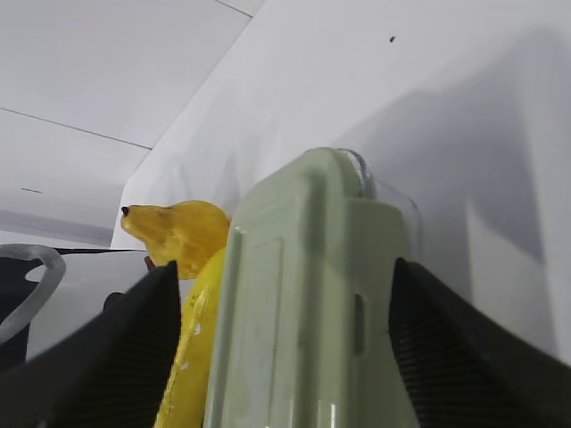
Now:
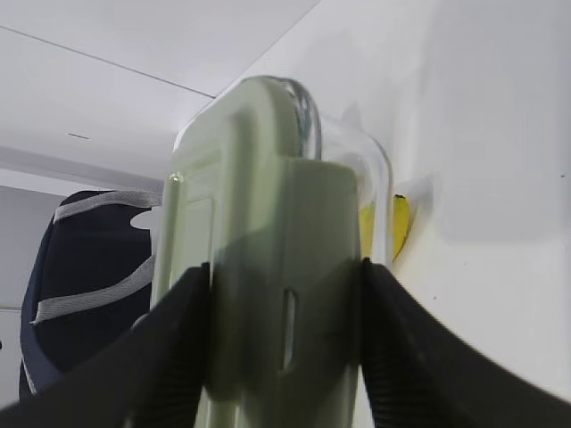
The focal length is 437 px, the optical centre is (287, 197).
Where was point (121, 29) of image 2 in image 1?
[48, 89]
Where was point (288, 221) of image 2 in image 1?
moved
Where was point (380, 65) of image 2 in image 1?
[252, 117]
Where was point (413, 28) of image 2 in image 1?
[273, 84]
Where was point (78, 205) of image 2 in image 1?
out of view
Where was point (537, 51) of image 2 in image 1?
[340, 103]
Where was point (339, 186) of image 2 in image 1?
moved
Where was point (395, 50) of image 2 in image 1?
[261, 103]
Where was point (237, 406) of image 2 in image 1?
moved
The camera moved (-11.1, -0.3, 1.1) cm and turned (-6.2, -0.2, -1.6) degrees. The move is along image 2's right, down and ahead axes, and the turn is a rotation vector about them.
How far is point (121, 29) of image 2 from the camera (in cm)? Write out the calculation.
Match in image 1: (48, 89)
Lens distortion: small
Without the rotation = (48, 89) rotated by (6.2, 0.2, 1.6) degrees = (46, 31)
Shift in x = 46 - 121 = -75 px
Pixels from centre = 46 - 287 = -241 px
Depth = (focal length × move right - pixels from centre × move ahead) / shift = (437 × (-11.1) - (-241) × 1.1) / (-75) = (-4850.7 - (-265.1)) / (-75) = -4585.6 / (-75) = 61.1 cm
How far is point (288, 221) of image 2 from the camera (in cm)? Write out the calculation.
Match in image 1: it moved, so can't triangulate
Estimated depth ≈ 9.9 cm
